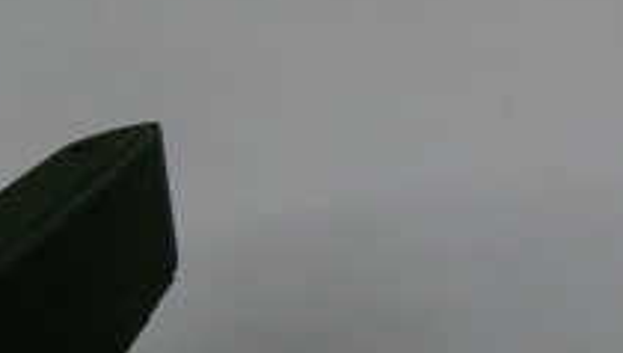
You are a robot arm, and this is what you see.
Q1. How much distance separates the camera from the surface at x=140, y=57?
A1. 23.0cm

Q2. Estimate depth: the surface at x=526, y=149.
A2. 20.8cm

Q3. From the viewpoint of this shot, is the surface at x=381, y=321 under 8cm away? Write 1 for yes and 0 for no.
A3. 0

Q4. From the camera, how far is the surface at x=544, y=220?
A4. 19.3cm

